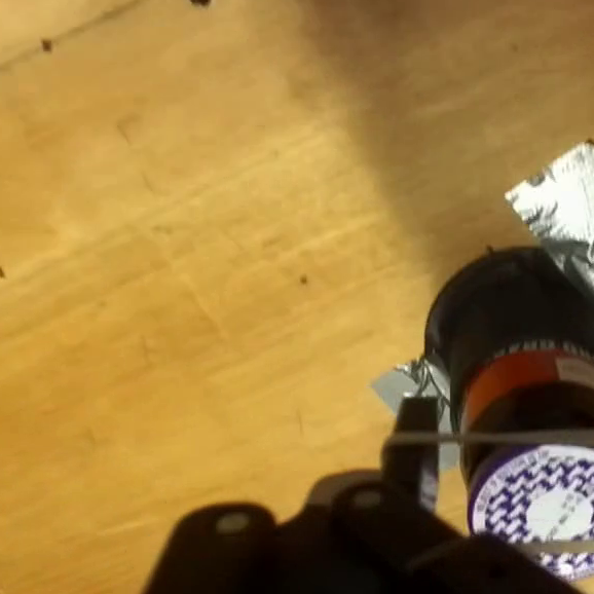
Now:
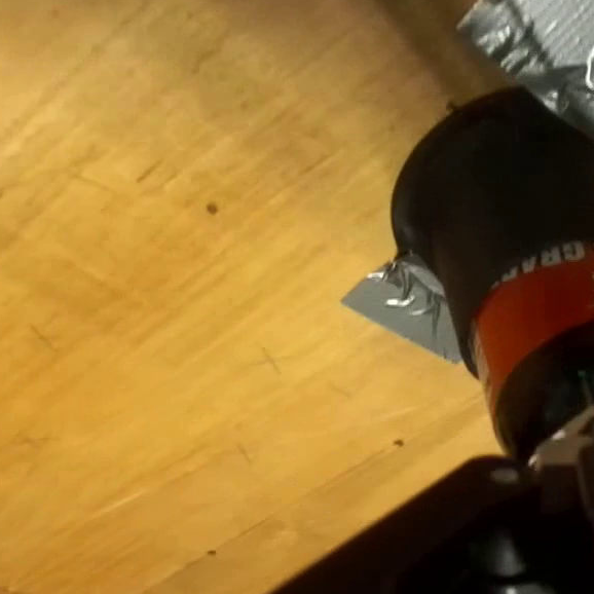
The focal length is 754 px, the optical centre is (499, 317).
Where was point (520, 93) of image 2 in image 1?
[540, 251]
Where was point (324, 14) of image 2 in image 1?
[422, 166]
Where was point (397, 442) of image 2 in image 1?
hidden
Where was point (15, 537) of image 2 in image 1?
[33, 535]
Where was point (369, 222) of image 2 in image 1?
[410, 321]
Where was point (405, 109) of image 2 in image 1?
[457, 243]
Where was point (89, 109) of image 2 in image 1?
[253, 188]
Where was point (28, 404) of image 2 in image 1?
[107, 403]
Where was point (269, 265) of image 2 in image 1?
[328, 336]
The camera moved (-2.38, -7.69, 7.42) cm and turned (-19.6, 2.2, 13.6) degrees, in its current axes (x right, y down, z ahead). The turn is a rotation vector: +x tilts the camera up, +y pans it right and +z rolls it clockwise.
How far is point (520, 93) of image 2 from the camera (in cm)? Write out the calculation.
Same point in image 1: (540, 251)
Lens distortion: small
Corrected for the turn = (540, 251) rotated by (19.6, -2.2, -13.6) degrees = (463, -31)
Shift in y = -31 − 93 = -124 px
Pixels from centre = -31 − 317 = -348 px
Depth = (focal length × move down − pixels from centre × move ahead) / shift = (754 × (-7.69) − (-348) × 7.42) / (-124) = (-5798.26 − (-2582.16)) / (-124) = -3216.1 / (-124) = 25.9 cm
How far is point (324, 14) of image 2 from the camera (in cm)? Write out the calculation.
Same point in image 1: (422, 166)
Lens distortion: small
Corrected for the turn = (422, 166) rotated by (19.6, -2.2, -13.6) degrees = (308, -103)
Shift in y = -103 − 14 = -117 px
Pixels from centre = -103 − 317 = -420 px
Depth = (focal length × move down − pixels from centre × move ahead) / shift = (754 × (-7.69) − (-420) × 7.42) / (-117) = (-5798.26 − (-3116.4)) / (-117) = -2681.86 / (-117) = 22.9 cm
